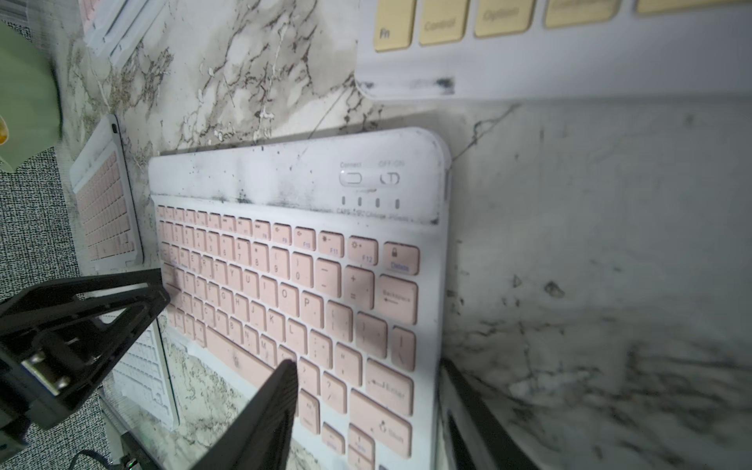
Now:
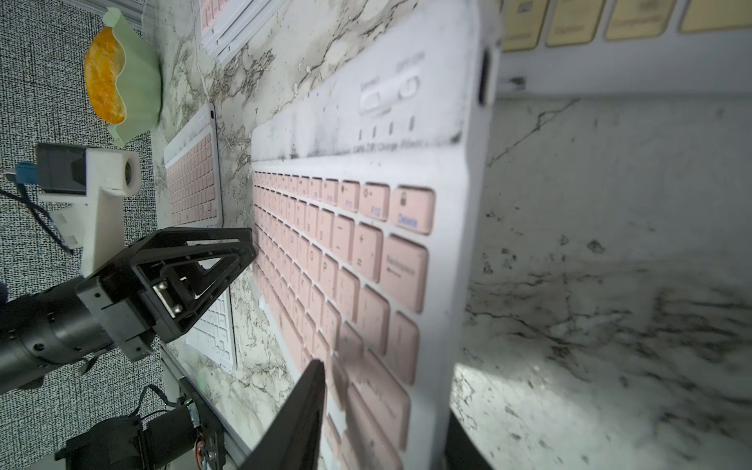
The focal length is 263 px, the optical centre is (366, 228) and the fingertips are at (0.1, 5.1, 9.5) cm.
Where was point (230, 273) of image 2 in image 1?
[137, 326]
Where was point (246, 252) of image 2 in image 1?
[156, 297]
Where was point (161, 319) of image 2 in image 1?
[37, 400]
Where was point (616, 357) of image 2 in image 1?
[587, 423]
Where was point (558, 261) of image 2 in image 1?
[512, 306]
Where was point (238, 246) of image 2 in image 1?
[145, 293]
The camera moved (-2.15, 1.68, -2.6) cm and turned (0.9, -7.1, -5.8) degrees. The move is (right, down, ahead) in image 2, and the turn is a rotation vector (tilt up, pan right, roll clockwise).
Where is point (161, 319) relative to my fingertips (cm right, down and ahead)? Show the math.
Same point in image 1: (37, 400)
Lens distortion: small
Without the rotation = (37, 400) rotated by (-0.9, 7.1, 5.8) degrees = (94, 354)
Disparity in x = 94 - 161 = -67 px
Pixels from centre = 94 - 366 = -272 px
Depth = (focal length * move right - pixels from centre * move ahead) / disparity = (263 * (-2.15) - (-272) * (-2.6)) / (-67) = (-565.45 - 707.2) / (-67) = -1272.65 / (-67) = 19.0 cm
Right of the camera ≈ -14.8 cm
Down from the camera ≈ 6.1 cm
Offset = (right, down, depth) - fingertips = (-14.8, 6.1, 19.0) - (0.1, 5.1, 9.5) = (-14.9, 1.0, 9.5) cm
Would the fingertips close on that exact spot? no
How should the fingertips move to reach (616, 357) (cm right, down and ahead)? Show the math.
Same point in image 1: (587, 423)
Lens distortion: small
Without the rotation = (587, 423) rotated by (-0.9, 7.1, 5.8) degrees = (628, 480)
Disparity in y = 480 - 357 = 123 px
Pixels from centre = 480 - 228 = 252 px
Depth = (focal length * move down - pixels from centre * move ahead) / disparity = (263 * 1.68 - 252 * (-2.6)) / 123 = (441.84 - (-655.2)) / 123 = 1097.04 / 123 = 8.9 cm
Right of the camera ≈ 8.5 cm
Down from the camera ≈ 4.1 cm
Offset = (right, down, depth) - fingertips = (8.5, 4.1, 8.9) - (0.1, 5.1, 9.5) = (8.4, -1.0, -0.6) cm
Would the fingertips close on that exact spot? no
